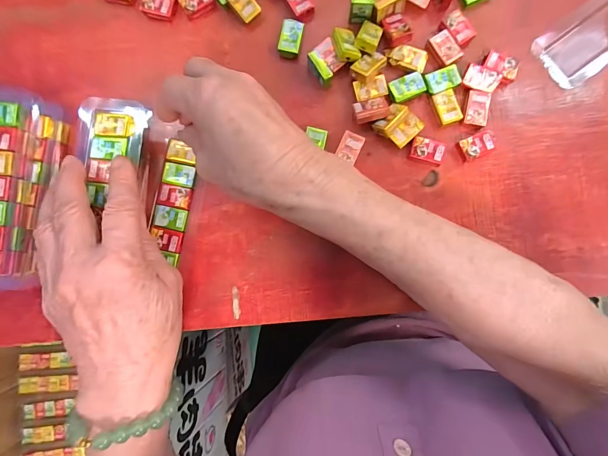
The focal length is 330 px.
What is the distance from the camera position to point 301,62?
0.885 feet

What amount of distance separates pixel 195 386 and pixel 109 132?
384mm

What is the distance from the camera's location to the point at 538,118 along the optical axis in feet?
0.840

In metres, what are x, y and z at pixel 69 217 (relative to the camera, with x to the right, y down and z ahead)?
(-0.141, -0.006, 0.200)

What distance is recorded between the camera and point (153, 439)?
0.211 meters

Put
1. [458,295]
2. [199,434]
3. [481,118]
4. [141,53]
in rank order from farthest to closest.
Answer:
[199,434] → [141,53] → [481,118] → [458,295]

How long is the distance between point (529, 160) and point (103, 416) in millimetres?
341

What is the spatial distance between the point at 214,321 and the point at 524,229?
24.9 cm

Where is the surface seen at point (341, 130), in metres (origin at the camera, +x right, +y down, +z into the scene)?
(0.029, -0.076, 0.259)

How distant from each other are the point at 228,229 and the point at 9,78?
229 mm

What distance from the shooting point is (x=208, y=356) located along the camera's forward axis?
20.61 inches

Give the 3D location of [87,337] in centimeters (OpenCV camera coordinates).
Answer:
(-12.5, 6.3, 19.2)

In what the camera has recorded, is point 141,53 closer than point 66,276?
No

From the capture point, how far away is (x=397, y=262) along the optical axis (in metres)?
0.192

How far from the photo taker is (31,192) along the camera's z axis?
244mm

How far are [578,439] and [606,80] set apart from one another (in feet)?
0.831

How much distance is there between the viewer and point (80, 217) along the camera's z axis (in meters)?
0.202

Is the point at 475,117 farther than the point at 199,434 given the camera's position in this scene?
No

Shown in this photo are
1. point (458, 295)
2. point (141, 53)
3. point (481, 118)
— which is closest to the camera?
point (458, 295)

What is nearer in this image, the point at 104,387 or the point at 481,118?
the point at 104,387

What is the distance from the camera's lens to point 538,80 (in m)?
0.254

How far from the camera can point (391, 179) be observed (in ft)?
0.854

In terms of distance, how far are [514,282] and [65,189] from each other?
0.271 meters
